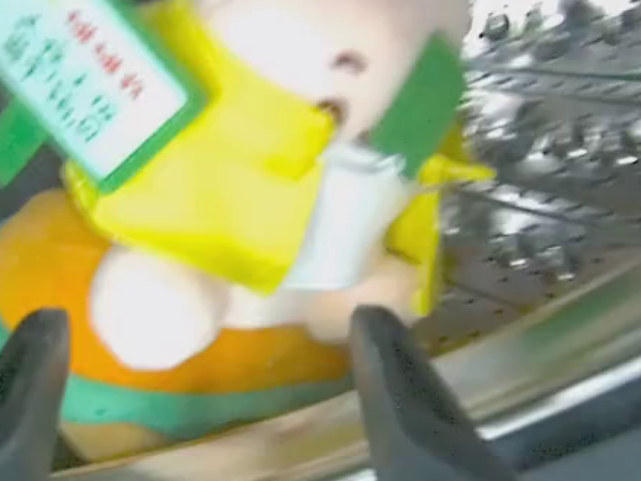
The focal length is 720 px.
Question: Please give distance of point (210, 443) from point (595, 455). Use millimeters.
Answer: 78 millimeters

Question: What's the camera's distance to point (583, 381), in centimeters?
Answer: 13.9 centimeters

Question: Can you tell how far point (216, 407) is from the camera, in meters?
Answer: 0.160 meters

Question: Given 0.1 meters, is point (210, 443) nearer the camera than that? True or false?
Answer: false

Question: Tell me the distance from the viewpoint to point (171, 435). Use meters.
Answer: 0.158 meters

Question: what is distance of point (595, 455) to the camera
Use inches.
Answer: 5.1 inches

